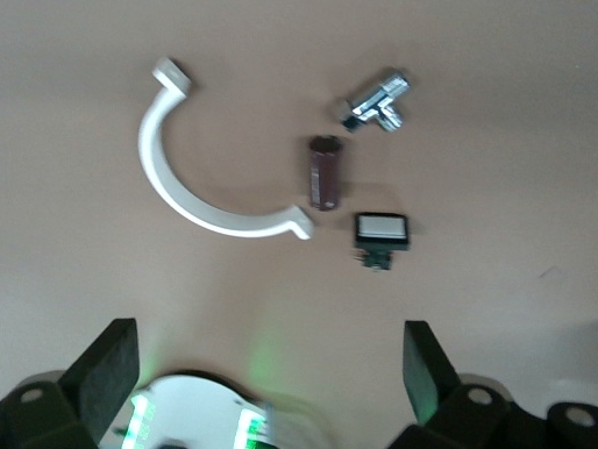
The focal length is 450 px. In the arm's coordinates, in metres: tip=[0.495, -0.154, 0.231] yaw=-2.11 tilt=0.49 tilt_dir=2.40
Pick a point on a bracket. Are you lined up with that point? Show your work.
Bracket: pixel (183, 198)
Going straight down, the gripper lands at: (315, 94)
Gap right in the picture ≈ -0.123 m
Gap up in the picture ≈ -0.102 m
Picture right, in the arm's axes = (cos(yaw), sin(yaw)) = (cos(-2.11), sin(-2.11)) = (-0.513, -0.858)
Picture up, in the arm's axes = (-sin(yaw), cos(yaw)) = (0.858, -0.513)
Move = gap right · picture right + gap up · picture up = -0.123 · (-0.513, -0.858) + (-0.102) · (0.858, -0.513) = (-0.024, 0.158) m
New position = tip + move = (0.495, -0.154) + (-0.024, 0.158) = (0.471, 0.004) m
Distance to move = √((-0.024)² + 0.158²) = 0.160 m
Lined up (within 0.02 m)? 0.160 ≥ 0.02, so no
